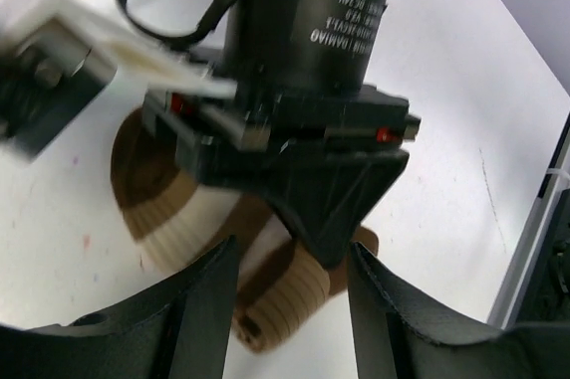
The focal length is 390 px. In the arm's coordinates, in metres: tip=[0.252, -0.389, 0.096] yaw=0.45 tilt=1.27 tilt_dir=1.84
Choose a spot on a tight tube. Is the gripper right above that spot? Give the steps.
Tight tube: pixel (288, 294)
Where the gripper would land: (223, 276)
Gap right in the image ~ 0.023 m
Gap up in the image ~ -0.011 m
Image right, in the arm's axes = (cos(yaw), sin(yaw)) = (cos(0.45), sin(0.45)) = (0.900, 0.435)
Image up, in the arm's axes = (-sin(yaw), cos(yaw)) = (-0.435, 0.900)
Move = gap right * image right + gap up * image up = 0.023 * (0.900, 0.435) + (-0.011) * (-0.435, 0.900) = (0.025, 0.000) m
Goal = tip + move = (0.252, -0.389) + (0.025, 0.000) = (0.277, -0.389) m
Length of the move = sqrt(0.025**2 + 0.000**2) = 0.025 m
Lined up (within 0.02 m)? 0.025 >= 0.02, so no
